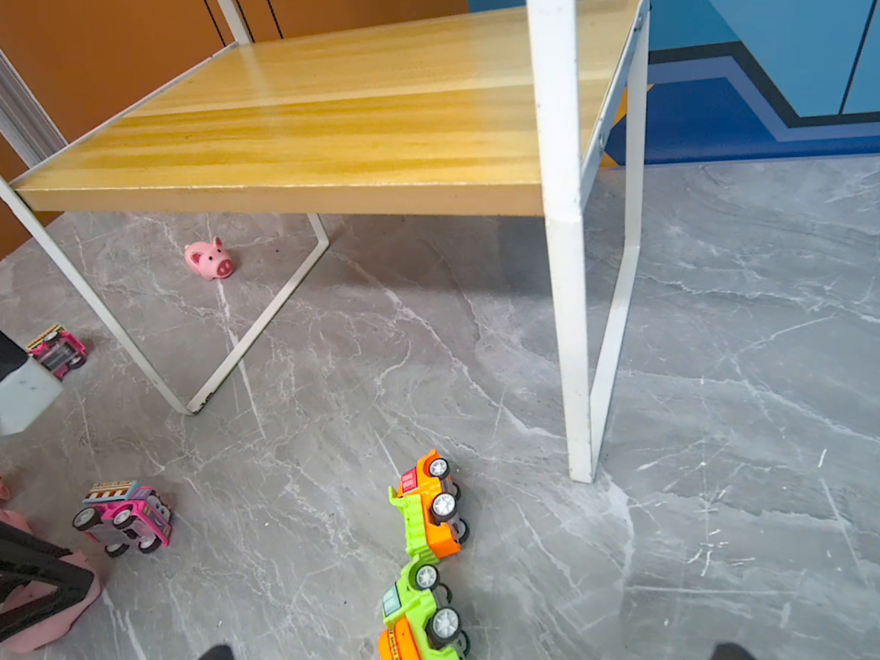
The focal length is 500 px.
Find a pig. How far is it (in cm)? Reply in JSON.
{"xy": [204, 256], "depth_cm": 46.6}
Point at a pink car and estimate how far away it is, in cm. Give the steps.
Location: (125, 516)
Edge pixels: (90, 490), (161, 546)
Span in pixels = sqrt((161 - 90)**2 + (546 - 490)**2) = 90 px
Physical span ~ 5.3 cm
Distance from the camera = focal length * physical span / span in pixels = 500 * 5.3 / 90 = 29.4 cm
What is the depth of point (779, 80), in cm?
43.4
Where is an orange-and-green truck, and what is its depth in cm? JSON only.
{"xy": [423, 641], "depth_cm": 21.0}
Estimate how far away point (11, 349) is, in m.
0.211
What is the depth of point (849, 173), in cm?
40.6
